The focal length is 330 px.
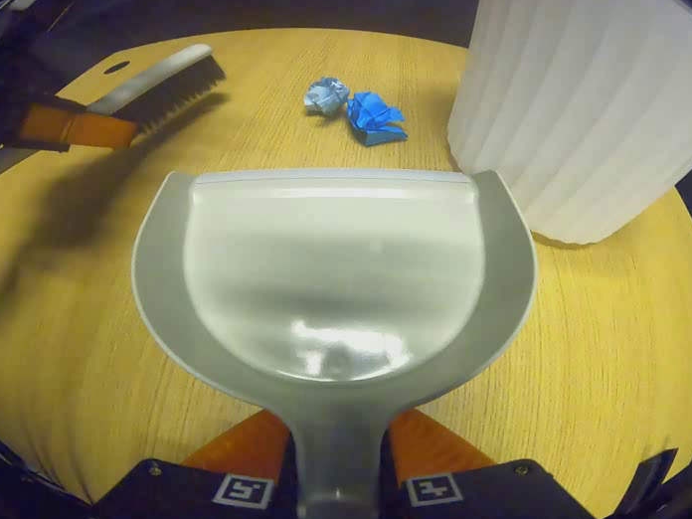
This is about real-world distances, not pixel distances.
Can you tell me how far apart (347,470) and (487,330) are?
93 mm

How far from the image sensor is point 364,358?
0.487 feet

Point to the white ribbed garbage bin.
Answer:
(587,84)

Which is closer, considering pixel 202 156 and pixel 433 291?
pixel 433 291

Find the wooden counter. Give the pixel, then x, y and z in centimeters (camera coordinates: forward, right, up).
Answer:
(598, 334), at (16.6, 17.8, -6.0)

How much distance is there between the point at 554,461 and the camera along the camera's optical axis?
124 mm

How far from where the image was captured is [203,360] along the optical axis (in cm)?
12.7

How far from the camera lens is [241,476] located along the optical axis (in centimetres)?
6.7

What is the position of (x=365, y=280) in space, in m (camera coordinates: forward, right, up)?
(0.166, 0.010, -0.013)

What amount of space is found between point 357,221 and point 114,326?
17.0 centimetres

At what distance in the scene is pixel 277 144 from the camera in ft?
0.788

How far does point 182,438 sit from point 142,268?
106mm

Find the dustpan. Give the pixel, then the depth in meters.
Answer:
[335,278], 0.167 meters

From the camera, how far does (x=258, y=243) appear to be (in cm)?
17.6

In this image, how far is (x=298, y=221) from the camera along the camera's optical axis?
181mm

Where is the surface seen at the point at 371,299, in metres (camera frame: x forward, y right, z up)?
(0.162, 0.013, -0.023)

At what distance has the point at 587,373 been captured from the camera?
15.2 centimetres

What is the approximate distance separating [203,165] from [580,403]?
0.336 meters

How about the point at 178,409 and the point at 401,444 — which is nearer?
the point at 401,444

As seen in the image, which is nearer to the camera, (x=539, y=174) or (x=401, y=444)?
(x=401, y=444)
